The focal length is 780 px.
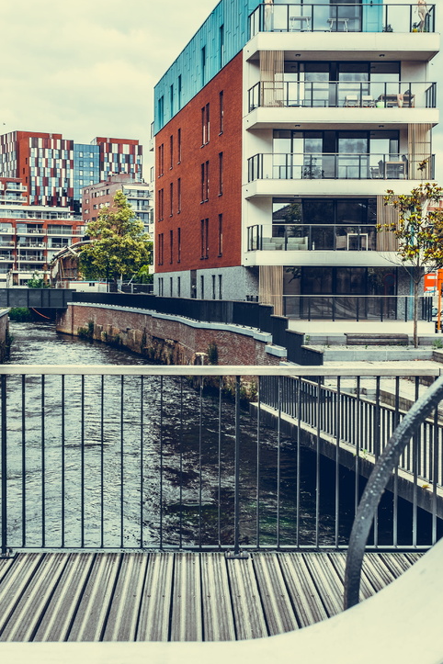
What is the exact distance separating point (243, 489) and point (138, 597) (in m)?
10.1

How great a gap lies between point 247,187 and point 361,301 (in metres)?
6.96

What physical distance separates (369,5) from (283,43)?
3.54 meters

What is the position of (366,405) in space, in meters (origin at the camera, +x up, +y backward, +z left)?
(-1.23, -13.15, -2.42)

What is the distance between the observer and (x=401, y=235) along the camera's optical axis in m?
26.4

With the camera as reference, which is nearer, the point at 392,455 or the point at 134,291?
the point at 392,455

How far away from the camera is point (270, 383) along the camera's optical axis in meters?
20.6

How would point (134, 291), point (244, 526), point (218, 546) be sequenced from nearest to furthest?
point (218, 546) < point (244, 526) < point (134, 291)

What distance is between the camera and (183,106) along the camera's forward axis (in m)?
47.3

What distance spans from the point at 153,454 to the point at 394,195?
17.4m

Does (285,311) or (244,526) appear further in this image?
(285,311)

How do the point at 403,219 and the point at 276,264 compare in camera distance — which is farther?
the point at 276,264

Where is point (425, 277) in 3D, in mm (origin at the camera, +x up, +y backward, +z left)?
(2089, -30304, -7832)

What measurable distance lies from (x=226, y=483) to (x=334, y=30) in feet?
73.5

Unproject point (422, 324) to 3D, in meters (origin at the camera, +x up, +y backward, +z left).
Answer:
(0.29, -30.54, -7.79)

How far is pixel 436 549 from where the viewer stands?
2.28m

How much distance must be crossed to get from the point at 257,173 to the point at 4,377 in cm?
2833

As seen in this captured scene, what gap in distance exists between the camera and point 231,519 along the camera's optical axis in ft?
42.8

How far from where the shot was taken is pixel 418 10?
101 feet

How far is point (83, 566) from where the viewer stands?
454 centimetres

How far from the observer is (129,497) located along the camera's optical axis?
14.0 m

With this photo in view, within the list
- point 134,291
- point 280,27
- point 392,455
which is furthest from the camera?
point 134,291

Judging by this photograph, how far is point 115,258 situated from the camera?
231 feet
